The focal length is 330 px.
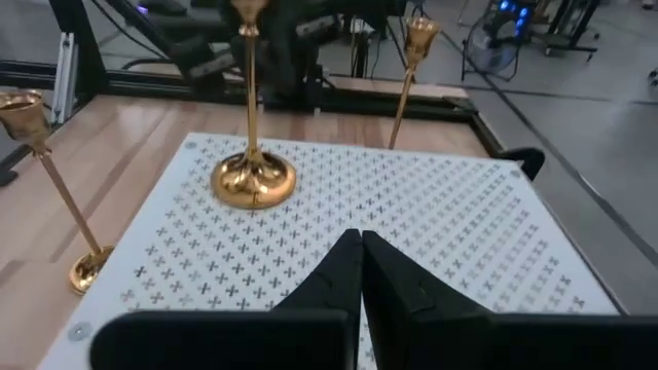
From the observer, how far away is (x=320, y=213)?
24.9 cm

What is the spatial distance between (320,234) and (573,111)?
11.408ft

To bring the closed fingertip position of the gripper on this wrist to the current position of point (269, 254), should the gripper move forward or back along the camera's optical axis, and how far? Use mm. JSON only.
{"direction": "forward", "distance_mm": 107}

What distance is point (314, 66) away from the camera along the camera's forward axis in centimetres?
63.5

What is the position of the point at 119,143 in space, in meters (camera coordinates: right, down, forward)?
(-0.323, -0.067, 0.511)

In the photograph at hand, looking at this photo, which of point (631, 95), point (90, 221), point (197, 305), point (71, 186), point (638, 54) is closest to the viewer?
point (197, 305)

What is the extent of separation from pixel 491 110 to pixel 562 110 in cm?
74.6

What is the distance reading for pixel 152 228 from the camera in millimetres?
221

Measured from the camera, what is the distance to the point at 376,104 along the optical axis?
66.1 centimetres

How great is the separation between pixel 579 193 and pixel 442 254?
2269mm

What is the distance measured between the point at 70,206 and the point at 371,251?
12.17 inches

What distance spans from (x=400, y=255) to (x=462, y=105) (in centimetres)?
68.0

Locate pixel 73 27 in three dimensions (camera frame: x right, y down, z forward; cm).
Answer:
(-41.7, -25.9, 53.9)

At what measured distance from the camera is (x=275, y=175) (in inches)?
10.19

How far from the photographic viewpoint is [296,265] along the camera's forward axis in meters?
0.211

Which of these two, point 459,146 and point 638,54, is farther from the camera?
point 638,54

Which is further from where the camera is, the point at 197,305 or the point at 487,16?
the point at 487,16

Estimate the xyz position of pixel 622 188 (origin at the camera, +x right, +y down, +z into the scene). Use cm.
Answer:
(182.5, 1.1, 206.6)

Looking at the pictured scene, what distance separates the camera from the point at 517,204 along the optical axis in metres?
0.281

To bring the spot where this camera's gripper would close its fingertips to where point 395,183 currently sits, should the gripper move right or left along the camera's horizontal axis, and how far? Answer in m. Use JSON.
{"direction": "right", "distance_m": 0.045}

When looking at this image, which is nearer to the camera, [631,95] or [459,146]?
[459,146]

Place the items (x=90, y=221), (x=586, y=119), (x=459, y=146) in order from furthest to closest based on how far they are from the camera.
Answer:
1. (x=586, y=119)
2. (x=459, y=146)
3. (x=90, y=221)

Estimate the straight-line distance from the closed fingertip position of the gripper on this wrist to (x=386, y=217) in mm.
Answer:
148

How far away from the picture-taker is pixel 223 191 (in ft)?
0.814

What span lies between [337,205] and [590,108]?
144.88 inches

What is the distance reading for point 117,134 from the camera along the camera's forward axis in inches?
20.81

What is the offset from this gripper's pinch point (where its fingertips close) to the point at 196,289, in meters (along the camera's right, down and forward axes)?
(-0.087, 0.040, 0.082)
